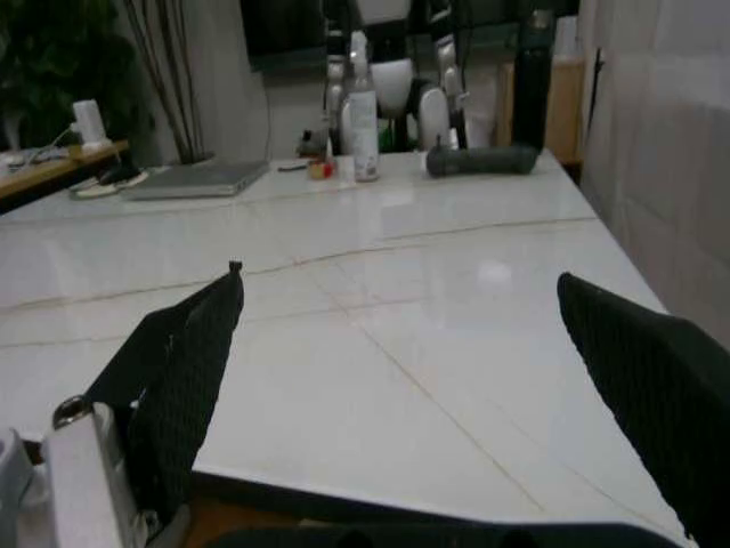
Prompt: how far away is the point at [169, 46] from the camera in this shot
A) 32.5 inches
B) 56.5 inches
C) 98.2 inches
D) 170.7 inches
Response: C

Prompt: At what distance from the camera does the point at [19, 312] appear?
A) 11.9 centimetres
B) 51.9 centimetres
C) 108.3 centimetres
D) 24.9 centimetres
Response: B

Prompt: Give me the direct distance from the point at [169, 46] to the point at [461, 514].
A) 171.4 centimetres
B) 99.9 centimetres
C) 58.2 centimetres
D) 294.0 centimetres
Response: D

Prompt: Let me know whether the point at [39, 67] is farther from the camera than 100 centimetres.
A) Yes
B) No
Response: A

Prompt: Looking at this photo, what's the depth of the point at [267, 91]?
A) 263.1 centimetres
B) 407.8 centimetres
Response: A

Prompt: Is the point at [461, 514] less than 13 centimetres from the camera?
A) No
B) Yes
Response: A

